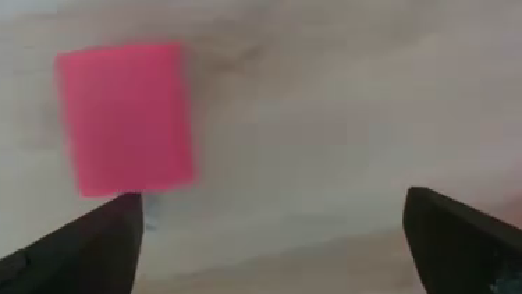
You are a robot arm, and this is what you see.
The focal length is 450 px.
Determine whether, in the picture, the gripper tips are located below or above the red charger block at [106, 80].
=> below
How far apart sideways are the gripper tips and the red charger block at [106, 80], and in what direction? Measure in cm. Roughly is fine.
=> left by 4
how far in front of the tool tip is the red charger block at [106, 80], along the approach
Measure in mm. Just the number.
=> 17
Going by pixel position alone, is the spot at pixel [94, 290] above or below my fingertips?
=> below
